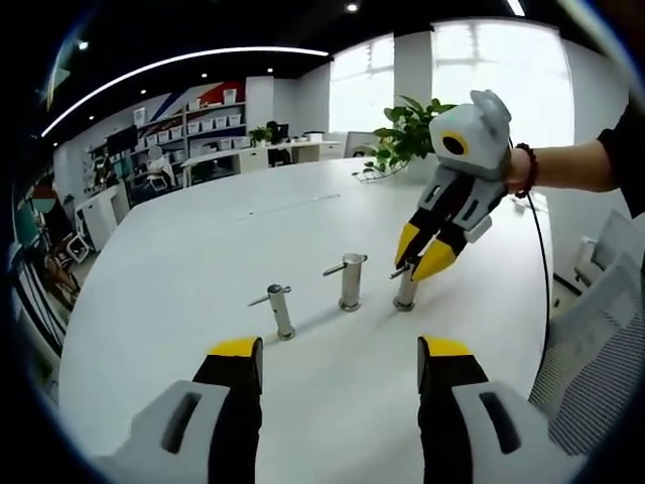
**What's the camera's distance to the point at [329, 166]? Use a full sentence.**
Measured from the camera, the point at [329, 166] is 1013 mm away.

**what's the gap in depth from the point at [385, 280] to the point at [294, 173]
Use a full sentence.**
Behind the point at [385, 280], at a greater camera distance, sits the point at [294, 173], by 602 mm.

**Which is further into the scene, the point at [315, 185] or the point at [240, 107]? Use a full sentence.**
Between the point at [240, 107] and the point at [315, 185], the one that lies farther from the camera is the point at [240, 107].

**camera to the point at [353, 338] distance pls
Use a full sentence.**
The distance between the lens and the point at [353, 338] is 199 mm.

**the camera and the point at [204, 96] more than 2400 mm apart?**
Yes

